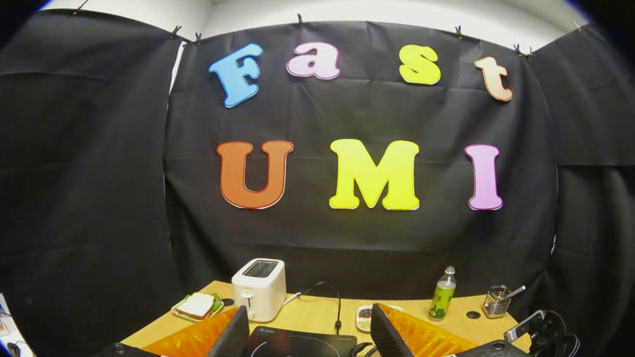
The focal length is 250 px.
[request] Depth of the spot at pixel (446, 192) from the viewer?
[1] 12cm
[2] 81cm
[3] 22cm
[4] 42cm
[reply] 2
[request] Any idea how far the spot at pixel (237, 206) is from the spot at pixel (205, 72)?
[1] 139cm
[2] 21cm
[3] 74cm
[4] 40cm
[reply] 3
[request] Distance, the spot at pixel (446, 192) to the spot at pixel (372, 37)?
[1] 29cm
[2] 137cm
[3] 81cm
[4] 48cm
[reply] 3
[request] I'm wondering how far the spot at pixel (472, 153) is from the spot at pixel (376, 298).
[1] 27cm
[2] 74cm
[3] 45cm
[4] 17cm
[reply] 2
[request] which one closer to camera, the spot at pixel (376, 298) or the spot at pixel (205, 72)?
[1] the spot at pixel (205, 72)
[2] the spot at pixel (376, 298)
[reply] 2
